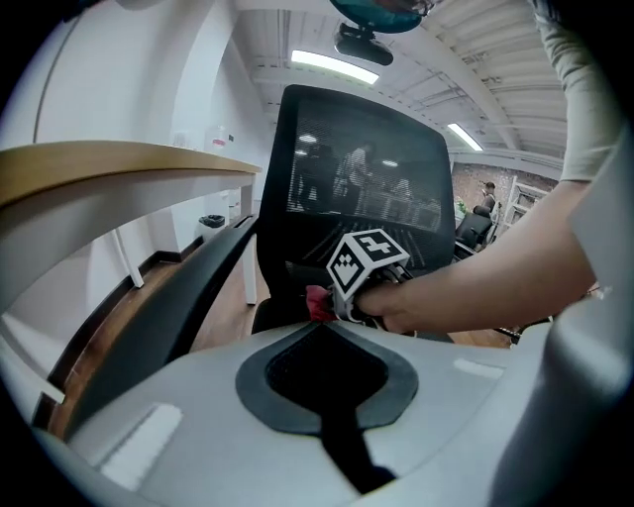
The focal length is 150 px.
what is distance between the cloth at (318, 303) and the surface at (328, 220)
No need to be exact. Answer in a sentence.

The actual distance between the cloth at (318, 303) and the surface at (328, 220) is close to 18 cm.

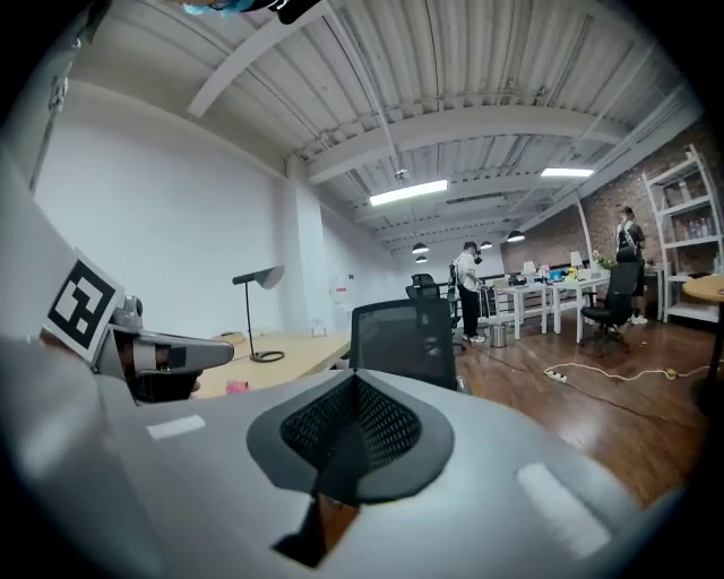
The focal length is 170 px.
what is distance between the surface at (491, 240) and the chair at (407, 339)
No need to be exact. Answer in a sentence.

The actual distance between the surface at (491, 240) and the chair at (407, 339) is close to 516 cm.

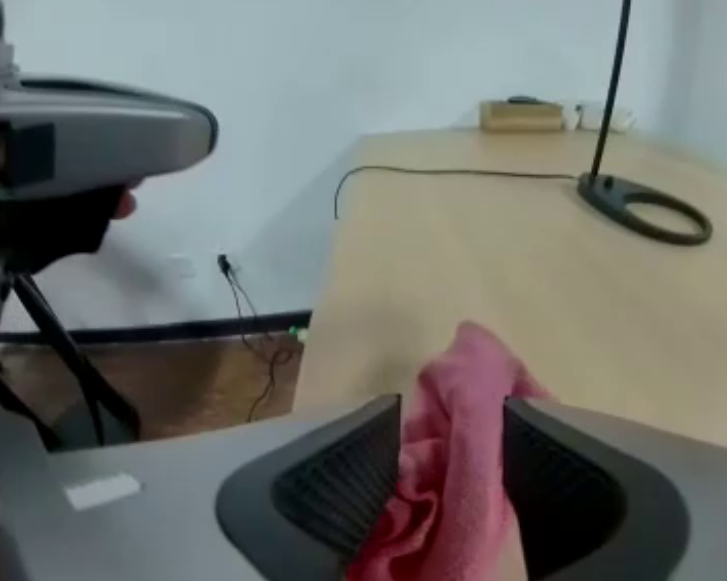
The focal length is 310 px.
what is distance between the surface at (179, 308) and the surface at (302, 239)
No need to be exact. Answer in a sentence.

The actual distance between the surface at (179, 308) and the surface at (302, 239) is close to 67 cm.

